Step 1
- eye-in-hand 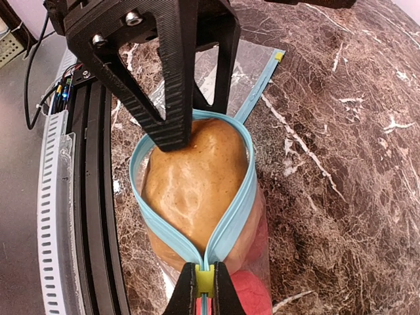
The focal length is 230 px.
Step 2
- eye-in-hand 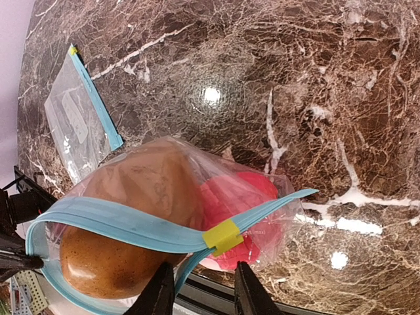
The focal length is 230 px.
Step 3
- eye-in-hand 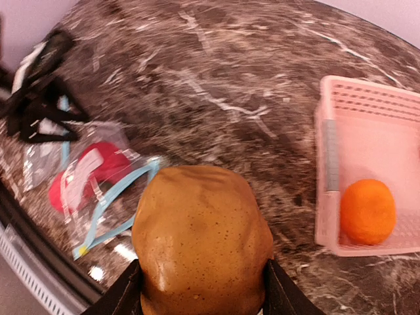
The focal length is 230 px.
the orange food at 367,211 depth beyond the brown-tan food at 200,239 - 0.13 meters.
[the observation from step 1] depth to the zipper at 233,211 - 0.09 meters.
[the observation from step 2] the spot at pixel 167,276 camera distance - 0.08 meters.
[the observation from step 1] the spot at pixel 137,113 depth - 0.11 meters.
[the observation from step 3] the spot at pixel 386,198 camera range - 0.20 meters.
